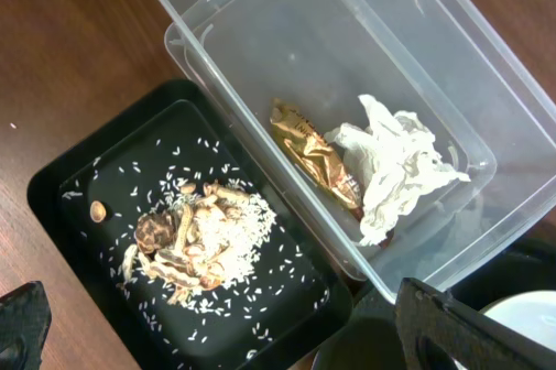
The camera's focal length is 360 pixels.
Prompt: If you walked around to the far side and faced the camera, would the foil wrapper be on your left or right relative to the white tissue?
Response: Right.

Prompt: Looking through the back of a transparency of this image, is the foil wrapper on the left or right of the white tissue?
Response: Right.

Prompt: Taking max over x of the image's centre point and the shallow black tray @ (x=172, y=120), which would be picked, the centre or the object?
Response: The centre.

